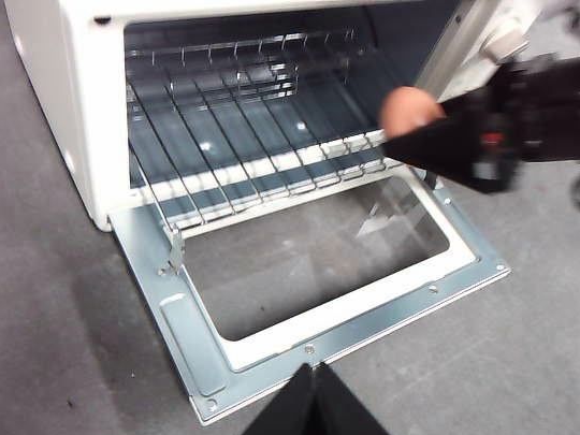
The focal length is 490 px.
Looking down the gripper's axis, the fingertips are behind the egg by 25.1 cm.
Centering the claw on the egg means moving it 6.5 cm right and 5.0 cm up.
